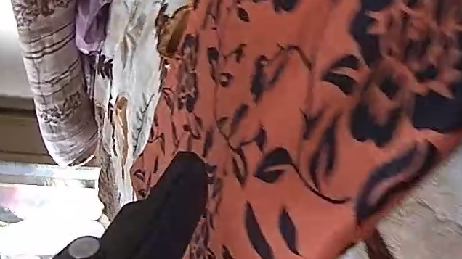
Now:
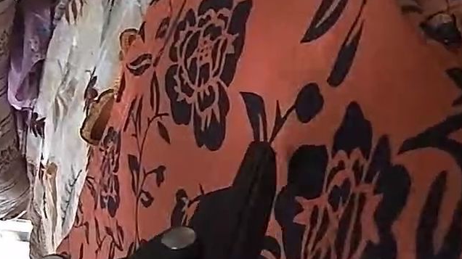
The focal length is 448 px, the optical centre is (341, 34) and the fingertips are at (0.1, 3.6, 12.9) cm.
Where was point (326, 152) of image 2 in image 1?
out of view
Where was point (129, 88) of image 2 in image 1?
out of view
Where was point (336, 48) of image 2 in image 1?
out of view
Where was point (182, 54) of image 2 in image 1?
out of view
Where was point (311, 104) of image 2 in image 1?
out of view
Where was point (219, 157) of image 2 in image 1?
[296, 14]
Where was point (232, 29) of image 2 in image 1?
out of view
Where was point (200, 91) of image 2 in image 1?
out of view
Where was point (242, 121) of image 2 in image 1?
out of view
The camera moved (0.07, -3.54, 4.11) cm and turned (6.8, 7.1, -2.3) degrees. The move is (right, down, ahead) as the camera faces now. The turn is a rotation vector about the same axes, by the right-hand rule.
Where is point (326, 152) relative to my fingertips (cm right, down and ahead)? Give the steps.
Match in image 1: out of view, so can't triangulate
Estimated depth ≈ 11.5 cm
Right of the camera = (x - centre x) · depth / focal length = (326 - 341) · 11.5 / 448 = -0.4 cm
Down from the camera = (y - centre y) · depth / focal length = (152 - 34) · 11.5 / 448 = 3.0 cm
Offset = (right, down, depth) - fingertips = (-0.4, 3.0, 11.5) - (0.1, 3.6, 12.9) = (-0.5, -0.6, -1.4) cm
If I closed now, would that point be between the fingertips? yes
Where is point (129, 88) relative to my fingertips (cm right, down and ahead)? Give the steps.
Match in image 1: out of view, so can't triangulate
Estimated depth ≈ 28.7 cm
Right of the camera ≈ -14.8 cm
Down from the camera ≈ 3.8 cm
Offset = (right, down, depth) - fingertips = (-14.8, 3.8, 28.7) - (0.1, 3.6, 12.9) = (-14.9, 0.2, 15.8) cm
If I closed now, would that point be between the fingertips? no
